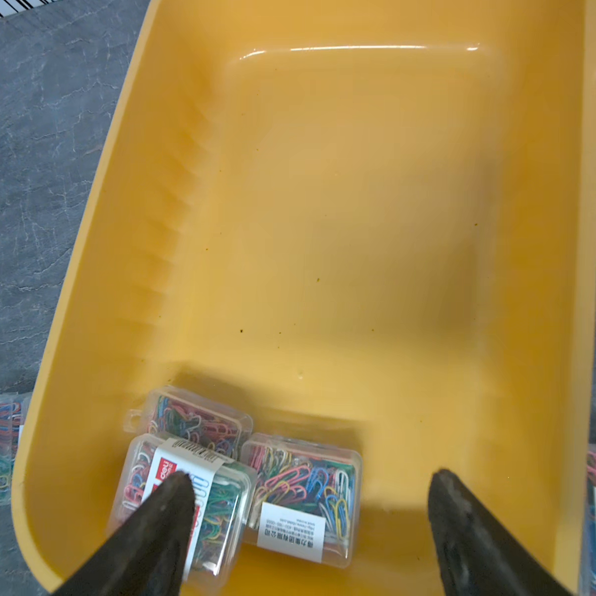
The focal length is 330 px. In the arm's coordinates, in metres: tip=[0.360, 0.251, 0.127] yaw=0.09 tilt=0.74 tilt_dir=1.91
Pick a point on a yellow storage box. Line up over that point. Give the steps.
Yellow storage box: pixel (360, 232)
Going straight down, the gripper lands at: (351, 435)
Error right in the picture ≈ 0.008 m
Error up in the picture ≈ 0.121 m
Picture right, in the arm's axes = (cos(yaw), sin(yaw)) = (cos(0.09), sin(0.09)) = (0.996, 0.090)
Picture up, in the arm's axes = (-sin(yaw), cos(yaw)) = (-0.090, 0.996)
Move = error right * picture right + error up * picture up = 0.008 * (0.996, 0.090) + 0.121 * (-0.090, 0.996) = (-0.003, 0.121) m
New position = tip + move = (0.360, 0.251) + (-0.003, 0.121) = (0.357, 0.372) m
Length of the move = sqrt((-0.003)^2 + 0.121^2) = 0.121 m
Already lined up (within 0.02 m)? 0.121 >= 0.02, so no
